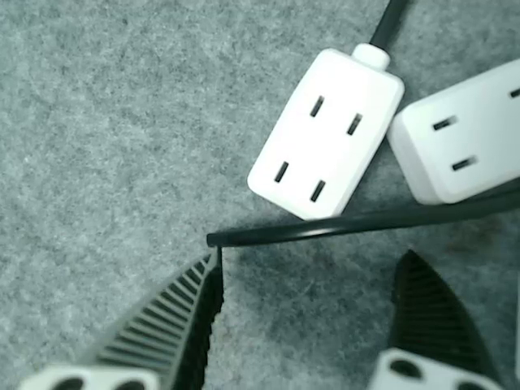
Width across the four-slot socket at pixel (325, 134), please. I'd say 1.2 inches.
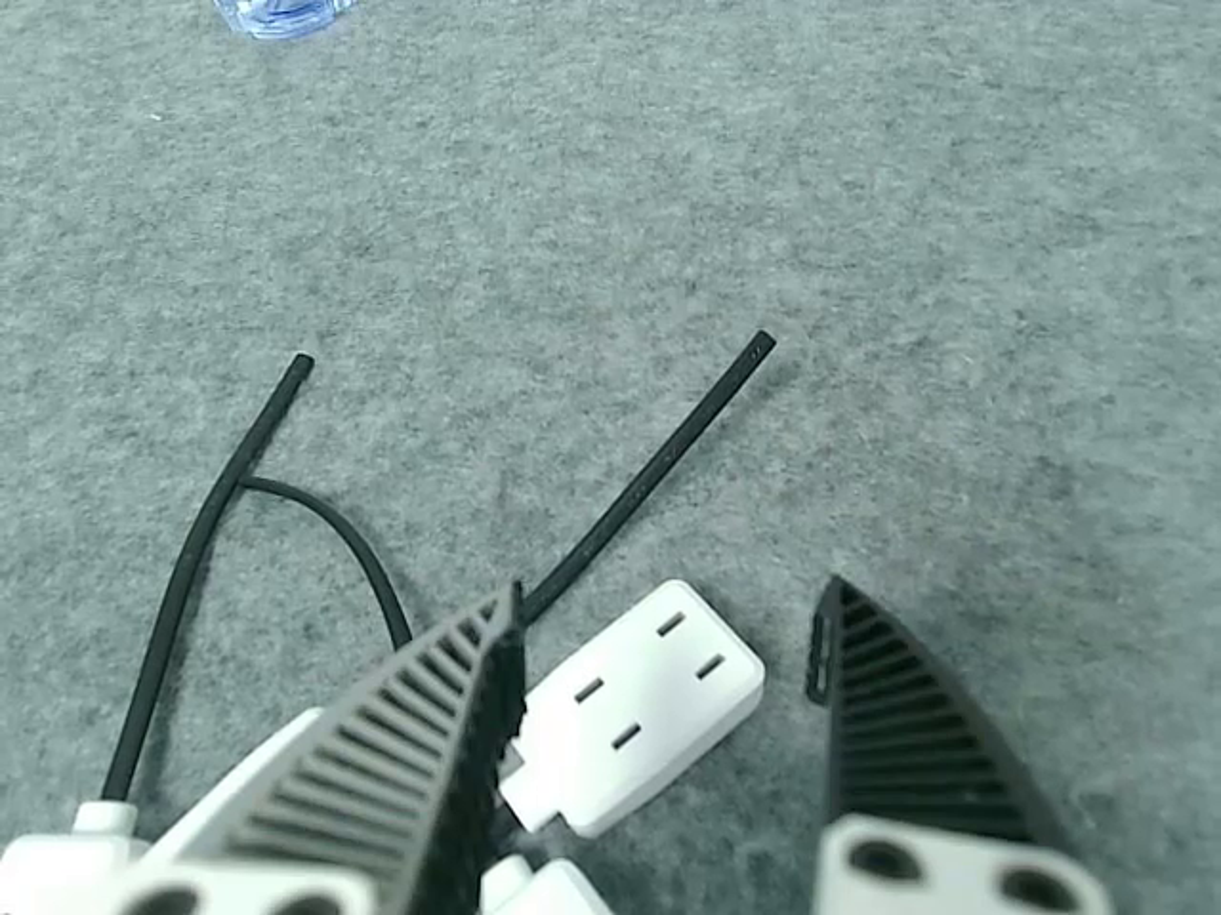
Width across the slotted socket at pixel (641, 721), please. I'd say 1.3 inches.
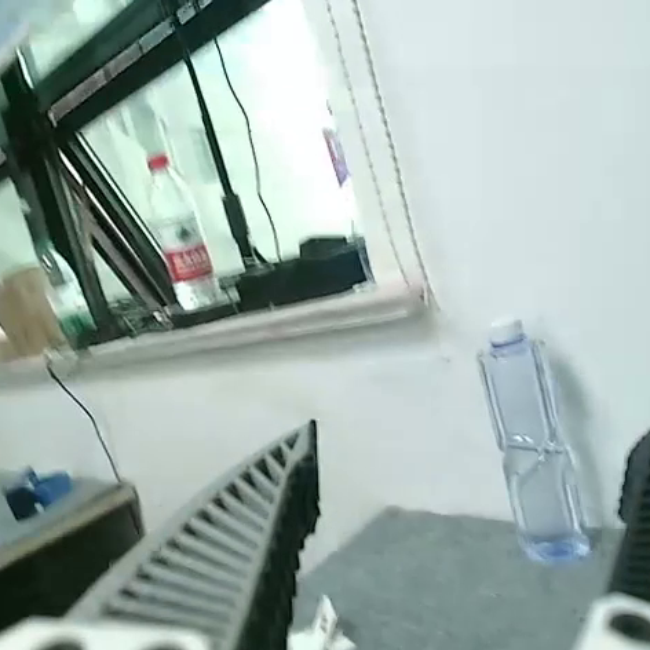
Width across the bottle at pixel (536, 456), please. I'd say 2.2 inches.
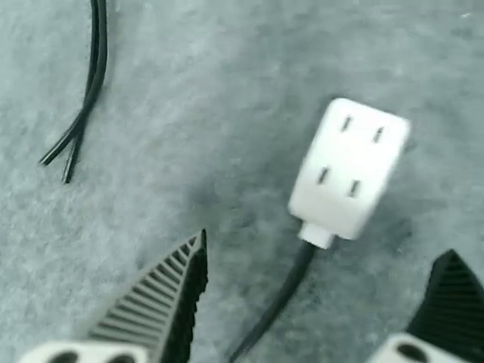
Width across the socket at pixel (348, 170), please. I'd say 1.2 inches.
